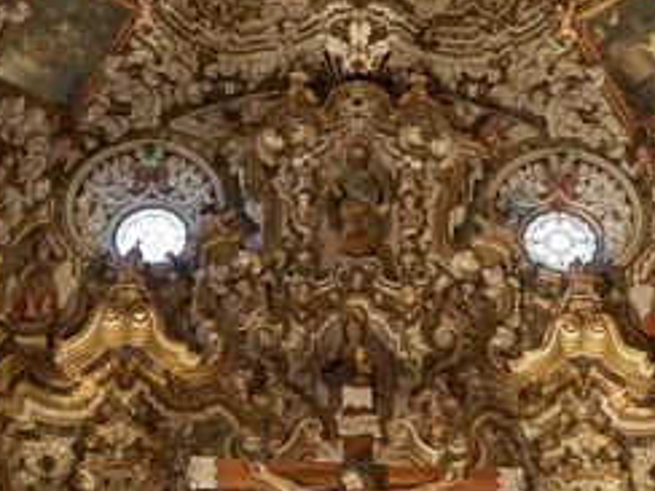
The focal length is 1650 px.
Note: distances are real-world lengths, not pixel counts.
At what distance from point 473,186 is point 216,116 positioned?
265 cm

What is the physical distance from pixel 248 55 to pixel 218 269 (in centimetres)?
220

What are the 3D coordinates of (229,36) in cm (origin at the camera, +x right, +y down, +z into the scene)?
(-94, -202, 1609)

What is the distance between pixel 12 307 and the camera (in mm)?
15219

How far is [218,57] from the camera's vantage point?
16.3m

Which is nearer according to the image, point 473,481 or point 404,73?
point 473,481

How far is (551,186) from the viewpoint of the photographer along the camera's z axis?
1615cm

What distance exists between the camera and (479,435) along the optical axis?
1509cm

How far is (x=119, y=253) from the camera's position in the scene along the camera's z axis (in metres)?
15.9

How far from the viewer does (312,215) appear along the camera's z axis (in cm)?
1574

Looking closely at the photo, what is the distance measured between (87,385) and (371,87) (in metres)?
3.87

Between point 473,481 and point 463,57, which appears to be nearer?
point 473,481

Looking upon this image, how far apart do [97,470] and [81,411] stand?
0.54 m

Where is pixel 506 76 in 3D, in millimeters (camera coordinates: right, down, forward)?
(1756, -1661, 16184)

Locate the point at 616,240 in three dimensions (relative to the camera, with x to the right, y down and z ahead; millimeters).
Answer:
(2802, -52, 15902)

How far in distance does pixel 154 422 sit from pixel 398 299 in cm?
251

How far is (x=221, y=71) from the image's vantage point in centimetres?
1638

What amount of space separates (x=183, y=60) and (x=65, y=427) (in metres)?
3.79

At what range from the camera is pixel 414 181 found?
51.9 feet

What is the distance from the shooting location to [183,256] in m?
16.0
